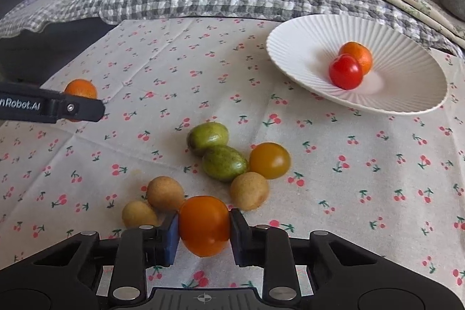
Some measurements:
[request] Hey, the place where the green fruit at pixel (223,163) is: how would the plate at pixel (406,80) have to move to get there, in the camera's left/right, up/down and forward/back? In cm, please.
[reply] 21.3cm to the left / 8.8cm down / 3.3cm back
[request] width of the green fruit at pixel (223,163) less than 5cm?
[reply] Yes
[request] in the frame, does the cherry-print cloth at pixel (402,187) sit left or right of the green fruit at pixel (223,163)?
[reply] Right
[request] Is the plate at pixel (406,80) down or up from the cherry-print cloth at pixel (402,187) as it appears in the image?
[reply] Up
